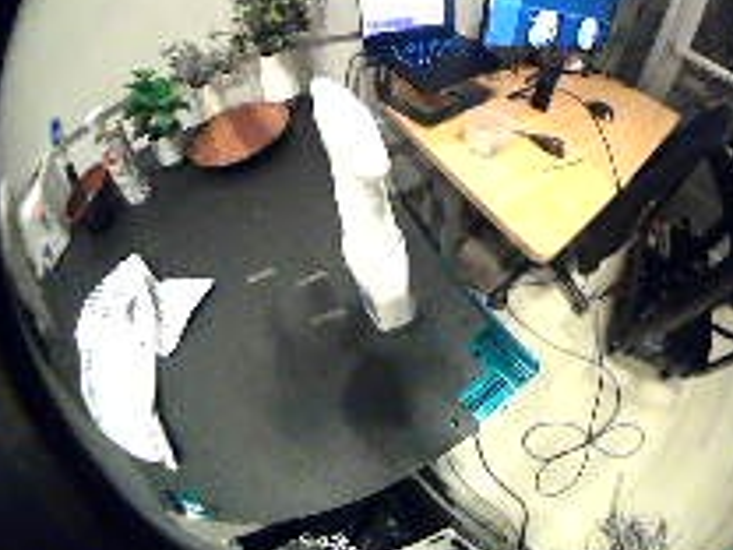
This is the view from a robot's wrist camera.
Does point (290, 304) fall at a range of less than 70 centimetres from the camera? yes
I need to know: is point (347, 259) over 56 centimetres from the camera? no
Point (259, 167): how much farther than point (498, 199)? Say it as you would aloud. twelve centimetres
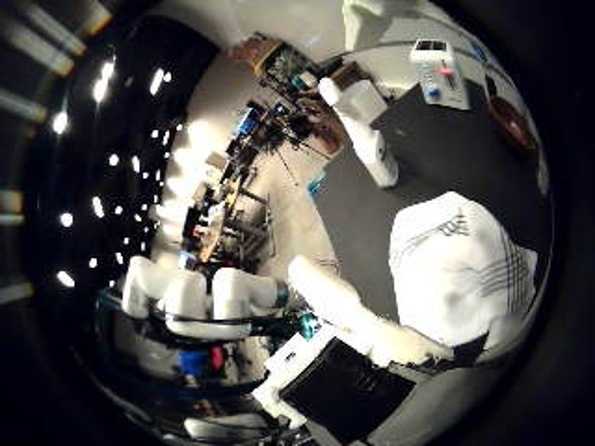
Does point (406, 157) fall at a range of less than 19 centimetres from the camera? no
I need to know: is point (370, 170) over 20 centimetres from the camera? yes
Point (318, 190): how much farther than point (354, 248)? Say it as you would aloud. nineteen centimetres
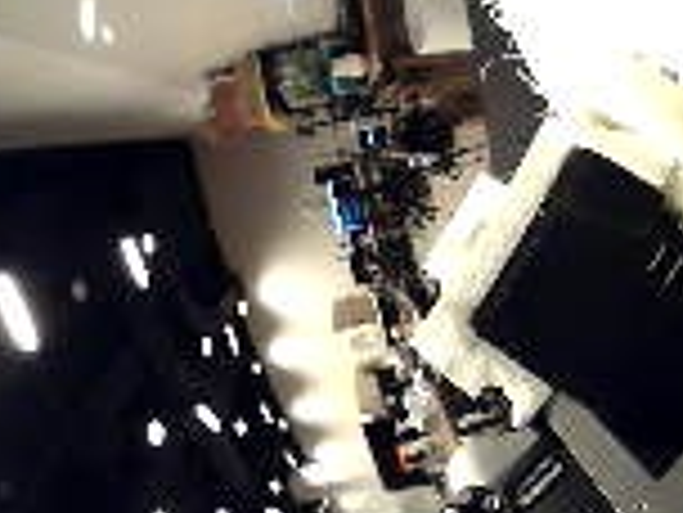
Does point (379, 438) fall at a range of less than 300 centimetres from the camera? yes
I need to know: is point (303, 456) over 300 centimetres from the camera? yes
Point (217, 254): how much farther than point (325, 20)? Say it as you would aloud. four hundred eighty-eight centimetres
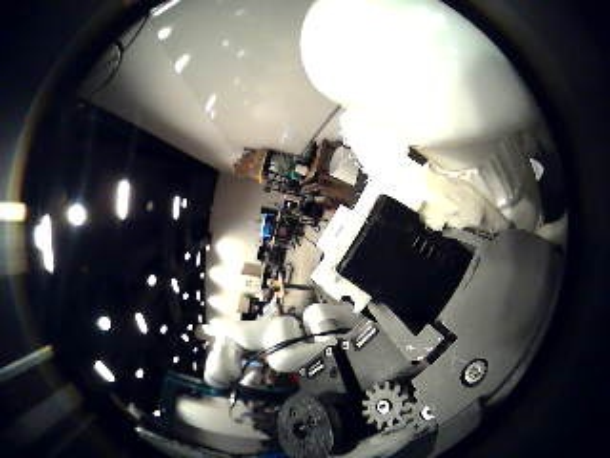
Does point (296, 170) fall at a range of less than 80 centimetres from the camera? no
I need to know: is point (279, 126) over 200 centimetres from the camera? no
